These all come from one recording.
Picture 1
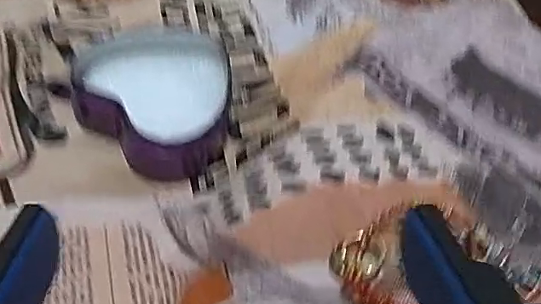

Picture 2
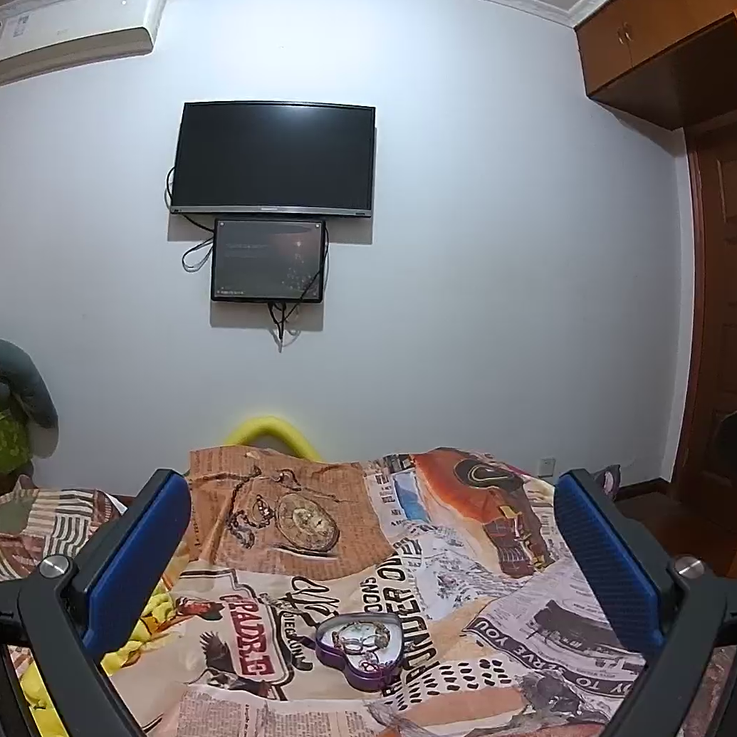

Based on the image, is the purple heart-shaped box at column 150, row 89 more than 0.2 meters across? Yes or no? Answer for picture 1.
no
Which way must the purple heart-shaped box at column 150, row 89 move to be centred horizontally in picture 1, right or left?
right
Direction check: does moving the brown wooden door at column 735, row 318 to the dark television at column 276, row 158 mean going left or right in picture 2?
left
